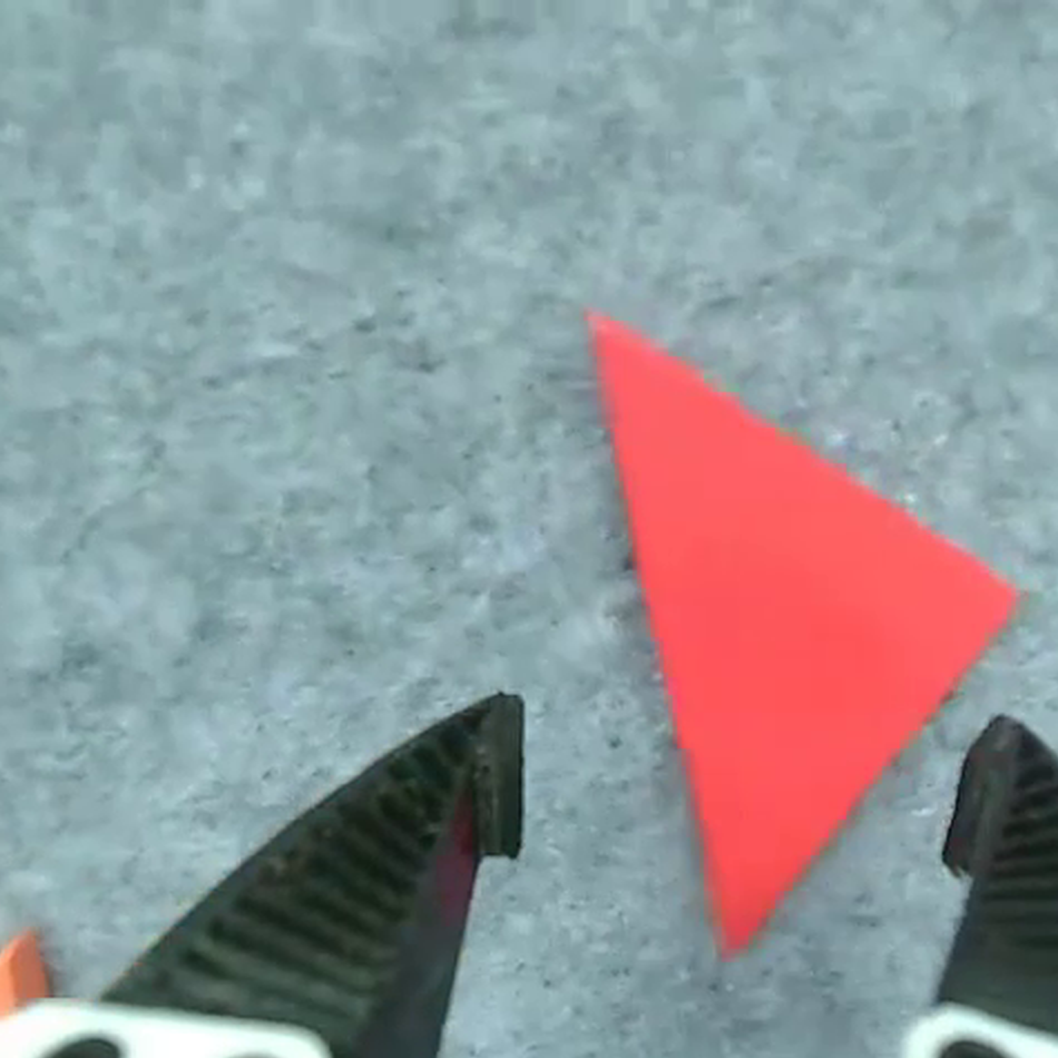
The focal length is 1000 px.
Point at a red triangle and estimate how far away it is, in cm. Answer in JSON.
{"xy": [816, 622], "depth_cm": 13.5}
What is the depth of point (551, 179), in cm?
12.6
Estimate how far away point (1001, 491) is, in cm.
13.6
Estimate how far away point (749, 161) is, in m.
0.125
